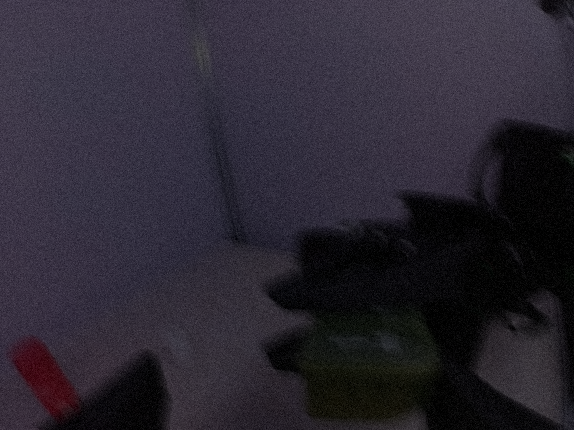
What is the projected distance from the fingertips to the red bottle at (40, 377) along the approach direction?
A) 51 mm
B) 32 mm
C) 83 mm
C
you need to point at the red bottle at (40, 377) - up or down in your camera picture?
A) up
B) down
B
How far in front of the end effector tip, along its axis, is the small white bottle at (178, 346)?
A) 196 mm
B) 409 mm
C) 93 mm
A
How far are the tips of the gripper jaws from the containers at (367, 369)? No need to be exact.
27 mm
